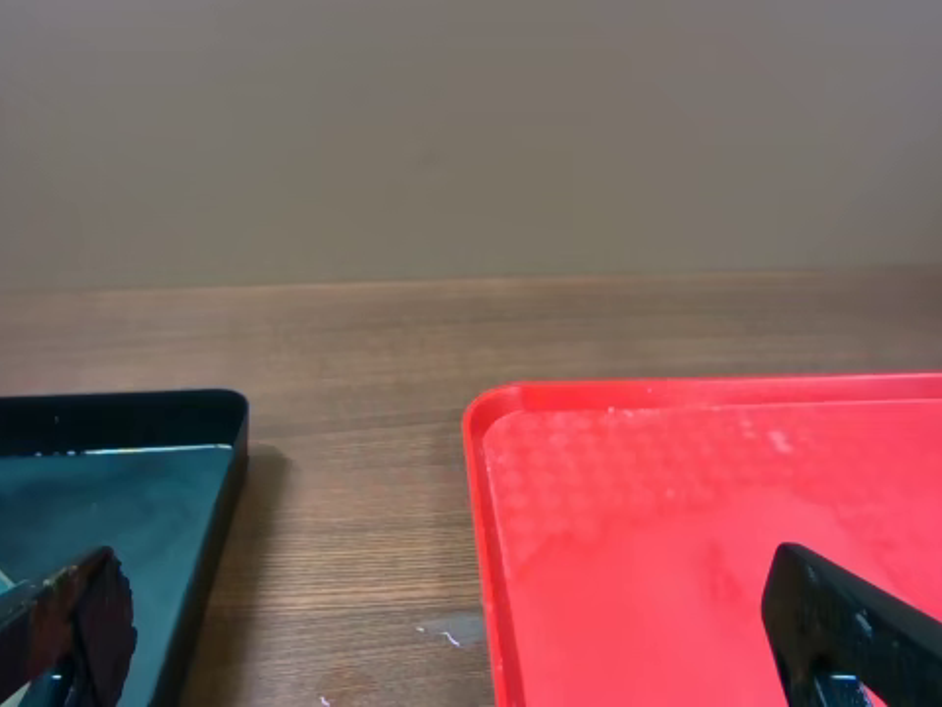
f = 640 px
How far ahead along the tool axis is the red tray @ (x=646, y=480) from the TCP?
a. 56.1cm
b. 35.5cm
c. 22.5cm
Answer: c
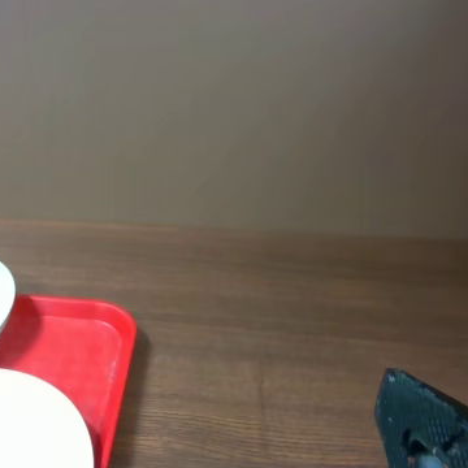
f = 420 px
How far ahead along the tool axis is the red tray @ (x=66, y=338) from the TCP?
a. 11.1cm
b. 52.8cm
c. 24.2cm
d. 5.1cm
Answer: c
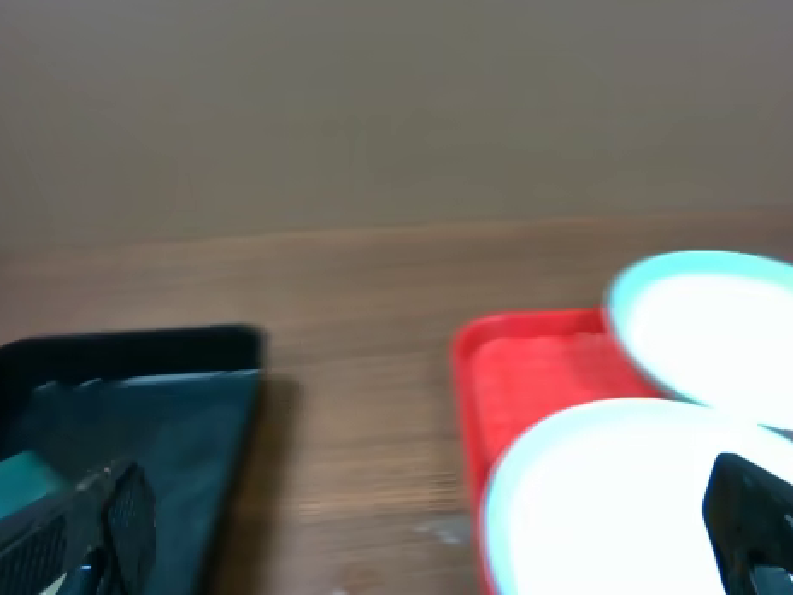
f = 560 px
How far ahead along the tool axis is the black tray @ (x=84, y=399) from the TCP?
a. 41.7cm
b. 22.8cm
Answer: b
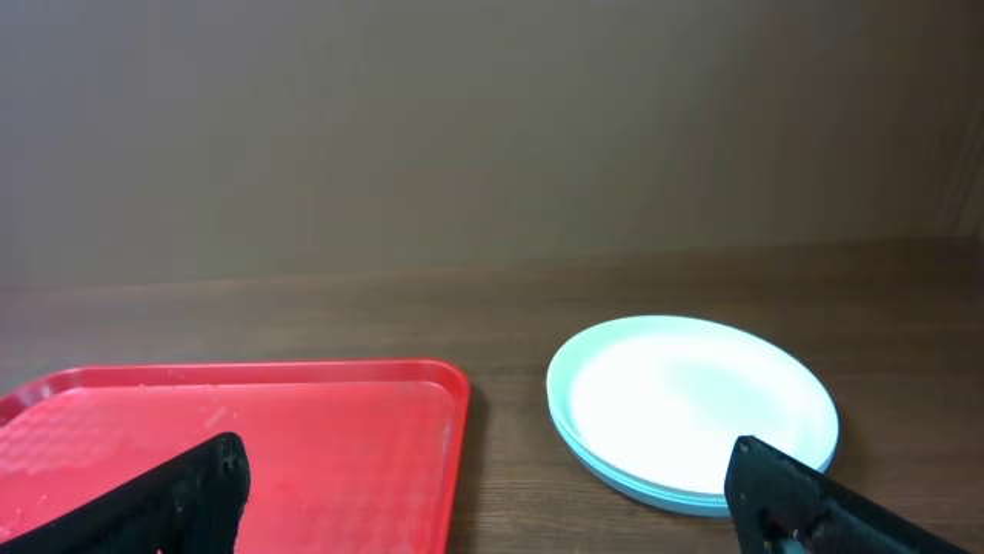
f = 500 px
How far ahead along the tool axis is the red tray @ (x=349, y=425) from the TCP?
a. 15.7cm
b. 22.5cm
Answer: b
